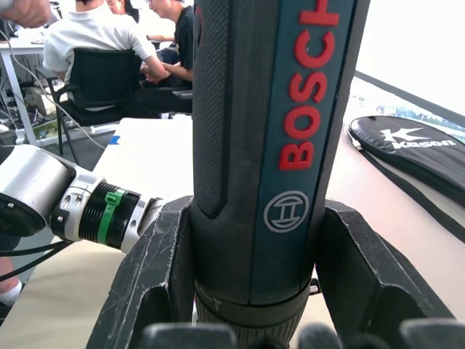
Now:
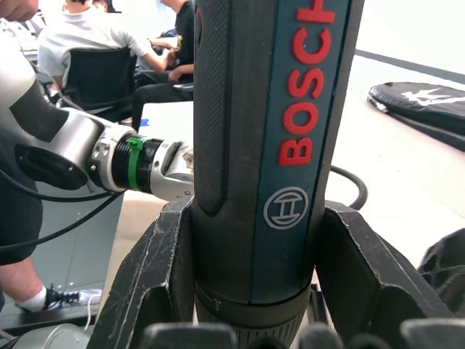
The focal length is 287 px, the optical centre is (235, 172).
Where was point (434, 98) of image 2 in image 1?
[410, 140]
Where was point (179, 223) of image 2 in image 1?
on the gripper
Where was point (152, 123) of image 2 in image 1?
[122, 142]
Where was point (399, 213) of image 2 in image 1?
hidden
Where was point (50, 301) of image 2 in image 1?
hidden
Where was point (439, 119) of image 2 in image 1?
[407, 165]
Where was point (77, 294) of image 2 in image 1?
hidden
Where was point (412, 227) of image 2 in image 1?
hidden
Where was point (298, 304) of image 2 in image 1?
on the gripper
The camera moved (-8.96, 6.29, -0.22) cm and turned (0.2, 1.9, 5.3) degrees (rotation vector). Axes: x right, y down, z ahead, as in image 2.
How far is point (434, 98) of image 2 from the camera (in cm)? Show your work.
In image 1: (410, 140)
Lens distortion: small
With the camera's turn undone = (410, 140) rotated by (-0.2, -1.9, -5.3) degrees = (394, 126)
Disparity in x = 394 − 434 = -40 px
Pixels from centre = 394 − 235 = 159 px
Depth = (focal length × move right − pixels from centre × move ahead) ÷ disparity = (287 × (-8.96) − 159 × (-0.22)) ÷ (-40) = (-2571.52 − (-34.98)) ÷ (-40) = -2536.54 ÷ (-40) = 63.4 cm
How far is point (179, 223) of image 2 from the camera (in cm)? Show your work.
In image 1: it moves with the camera, so can't triangulate
Depth by eye ≈ 7.2 cm
